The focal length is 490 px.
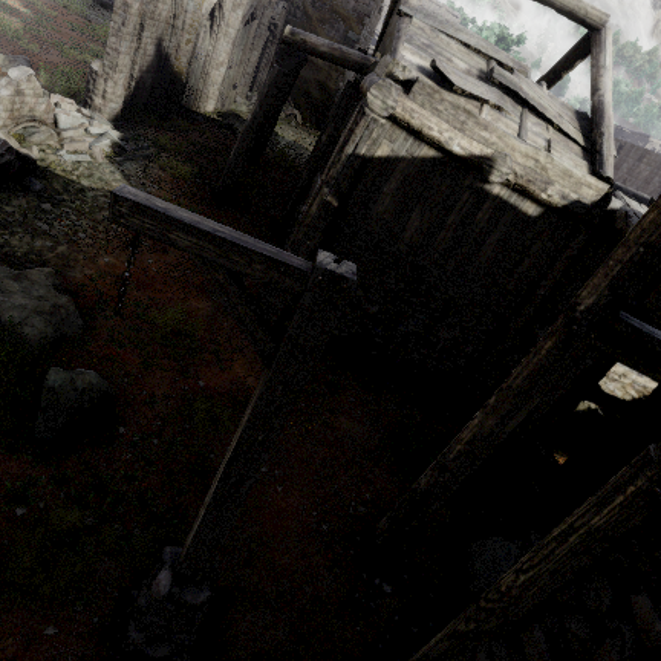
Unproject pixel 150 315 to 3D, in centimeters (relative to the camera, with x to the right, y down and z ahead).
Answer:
(-334, -24, 952)

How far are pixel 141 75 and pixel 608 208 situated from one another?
14970mm

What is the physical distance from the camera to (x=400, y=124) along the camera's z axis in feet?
30.2

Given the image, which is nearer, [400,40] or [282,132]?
[400,40]

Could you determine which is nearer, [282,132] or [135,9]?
[135,9]

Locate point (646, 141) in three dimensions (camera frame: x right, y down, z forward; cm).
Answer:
(4006, -2375, 6081)

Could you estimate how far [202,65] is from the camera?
21.2 meters

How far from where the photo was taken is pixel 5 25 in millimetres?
20022

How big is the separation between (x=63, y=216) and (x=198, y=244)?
911 cm

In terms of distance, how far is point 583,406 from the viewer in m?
11.8

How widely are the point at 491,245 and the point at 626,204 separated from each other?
259 centimetres

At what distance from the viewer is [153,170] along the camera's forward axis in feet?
47.3

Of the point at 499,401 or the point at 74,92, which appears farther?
the point at 74,92

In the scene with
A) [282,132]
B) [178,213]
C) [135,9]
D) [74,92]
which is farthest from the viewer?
[282,132]

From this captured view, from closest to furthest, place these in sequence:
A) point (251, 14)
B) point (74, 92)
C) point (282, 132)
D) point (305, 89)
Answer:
point (74, 92)
point (251, 14)
point (282, 132)
point (305, 89)

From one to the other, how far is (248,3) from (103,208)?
15.6 metres

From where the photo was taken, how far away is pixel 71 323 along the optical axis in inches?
330

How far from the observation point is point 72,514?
5792mm

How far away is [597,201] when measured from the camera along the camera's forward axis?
9720mm

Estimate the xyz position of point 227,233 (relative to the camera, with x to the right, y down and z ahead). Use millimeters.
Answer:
(-637, -602, 3195)

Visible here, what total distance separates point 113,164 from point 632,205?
1236 cm

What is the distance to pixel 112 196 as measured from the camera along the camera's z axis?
300 cm

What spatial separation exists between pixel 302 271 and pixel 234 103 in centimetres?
2534
